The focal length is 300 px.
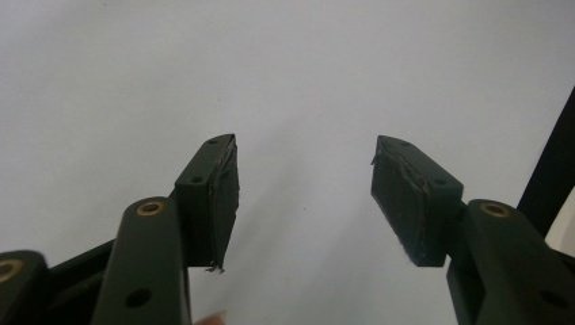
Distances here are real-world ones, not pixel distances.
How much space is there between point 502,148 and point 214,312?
200 millimetres

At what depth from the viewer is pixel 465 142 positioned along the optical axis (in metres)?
0.189

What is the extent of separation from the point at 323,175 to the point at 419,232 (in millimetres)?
90

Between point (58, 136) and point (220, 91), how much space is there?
0.286ft

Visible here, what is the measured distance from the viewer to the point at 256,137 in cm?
16.8

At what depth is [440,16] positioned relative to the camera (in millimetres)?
222

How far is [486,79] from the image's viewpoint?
0.209 meters

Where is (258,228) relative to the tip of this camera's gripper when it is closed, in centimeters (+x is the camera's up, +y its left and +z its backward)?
(-3.9, 2.0, -4.5)

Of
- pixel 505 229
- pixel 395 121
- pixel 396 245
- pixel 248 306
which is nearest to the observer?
pixel 505 229

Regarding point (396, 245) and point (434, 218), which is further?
point (396, 245)

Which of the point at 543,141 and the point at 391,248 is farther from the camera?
the point at 543,141

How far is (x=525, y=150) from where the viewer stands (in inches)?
7.63

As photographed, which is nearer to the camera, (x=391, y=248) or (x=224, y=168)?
(x=224, y=168)

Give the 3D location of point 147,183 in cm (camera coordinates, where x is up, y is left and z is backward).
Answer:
(-1.1, 7.2, -15.1)

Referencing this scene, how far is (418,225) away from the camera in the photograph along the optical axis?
0.080m

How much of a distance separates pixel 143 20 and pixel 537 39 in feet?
0.953

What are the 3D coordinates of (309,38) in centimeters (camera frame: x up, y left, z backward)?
(8.3, -1.5, -19.6)

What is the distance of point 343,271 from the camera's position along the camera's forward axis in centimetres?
15.2

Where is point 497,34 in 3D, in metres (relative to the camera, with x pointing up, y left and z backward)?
(0.099, -0.161, -0.225)

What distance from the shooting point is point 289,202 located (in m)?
0.159

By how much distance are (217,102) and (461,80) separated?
16.8 cm

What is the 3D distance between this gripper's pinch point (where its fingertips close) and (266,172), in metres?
0.058

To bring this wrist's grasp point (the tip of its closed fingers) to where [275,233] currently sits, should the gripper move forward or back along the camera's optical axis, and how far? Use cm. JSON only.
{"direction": "forward", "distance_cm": 4.5}

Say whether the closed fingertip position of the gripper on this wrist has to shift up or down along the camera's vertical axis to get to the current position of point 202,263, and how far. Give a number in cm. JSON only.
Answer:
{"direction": "down", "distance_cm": 3.3}

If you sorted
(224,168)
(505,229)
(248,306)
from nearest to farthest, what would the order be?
(505,229)
(224,168)
(248,306)

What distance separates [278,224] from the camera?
0.155 m

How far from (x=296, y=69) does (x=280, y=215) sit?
9.3 cm
